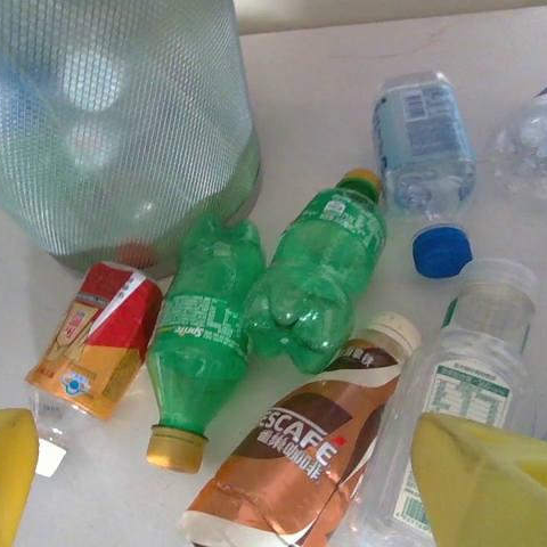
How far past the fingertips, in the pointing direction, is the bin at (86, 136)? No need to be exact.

18 cm

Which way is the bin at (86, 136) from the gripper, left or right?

Left

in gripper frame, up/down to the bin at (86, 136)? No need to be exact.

Up: 3 cm

